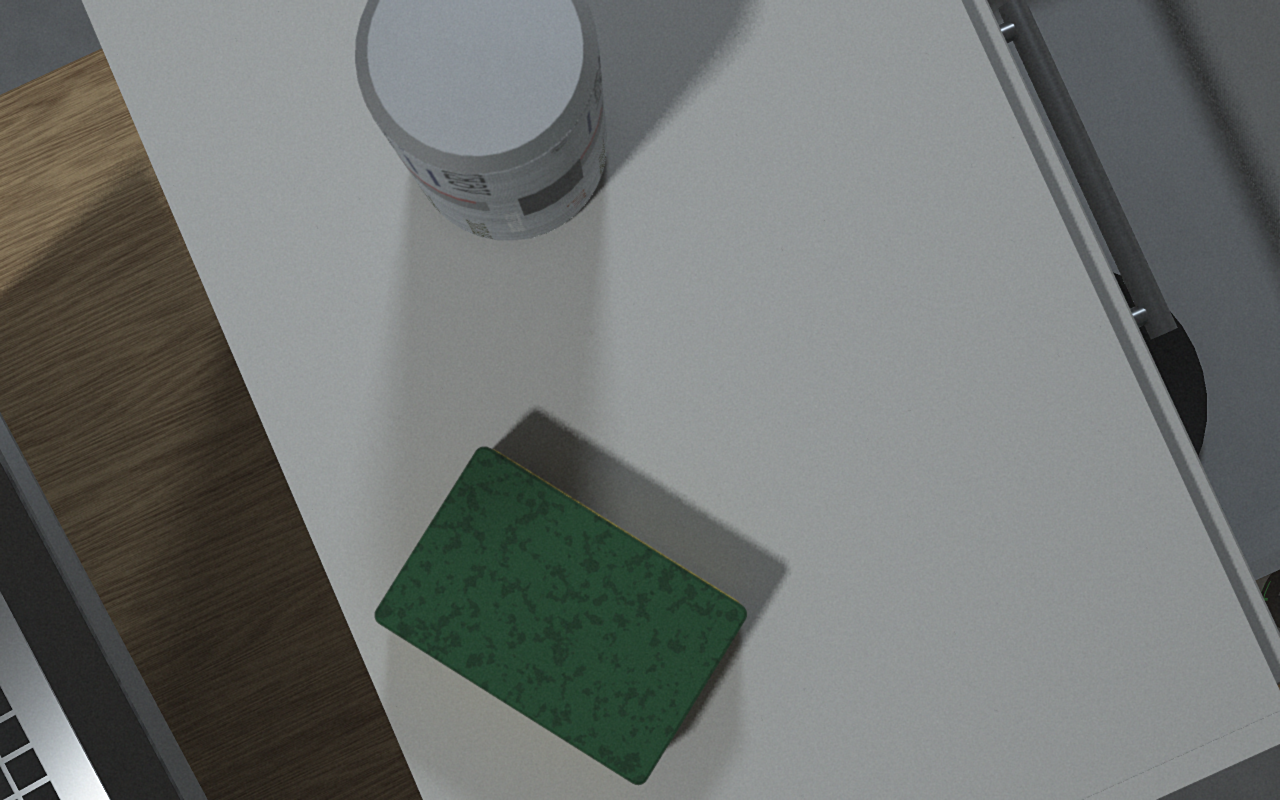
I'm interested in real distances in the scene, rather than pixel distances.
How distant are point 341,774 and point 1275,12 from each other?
59.2 centimetres

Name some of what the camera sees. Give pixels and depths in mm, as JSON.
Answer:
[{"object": "can", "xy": [489, 106], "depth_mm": 458}]

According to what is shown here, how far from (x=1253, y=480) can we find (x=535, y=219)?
49.8cm

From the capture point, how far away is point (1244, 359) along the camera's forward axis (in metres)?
0.887

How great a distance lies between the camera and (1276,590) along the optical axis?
2.815ft

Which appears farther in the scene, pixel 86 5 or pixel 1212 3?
pixel 1212 3

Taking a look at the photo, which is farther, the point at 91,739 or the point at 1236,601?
the point at 91,739

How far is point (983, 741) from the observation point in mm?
567

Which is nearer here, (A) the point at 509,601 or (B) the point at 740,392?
(A) the point at 509,601

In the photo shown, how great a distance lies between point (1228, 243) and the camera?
2.924ft

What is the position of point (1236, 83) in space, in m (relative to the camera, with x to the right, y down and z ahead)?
(0.301, -0.160, 0.863)

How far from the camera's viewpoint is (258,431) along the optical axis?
89.8 cm

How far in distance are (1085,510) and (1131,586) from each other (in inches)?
1.16

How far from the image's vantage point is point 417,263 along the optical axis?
0.578 m

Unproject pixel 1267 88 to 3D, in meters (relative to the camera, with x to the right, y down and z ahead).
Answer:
(0.305, -0.152, 0.833)

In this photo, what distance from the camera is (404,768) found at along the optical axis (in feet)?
2.908

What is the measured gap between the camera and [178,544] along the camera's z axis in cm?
89.4

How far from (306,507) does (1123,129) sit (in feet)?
1.701
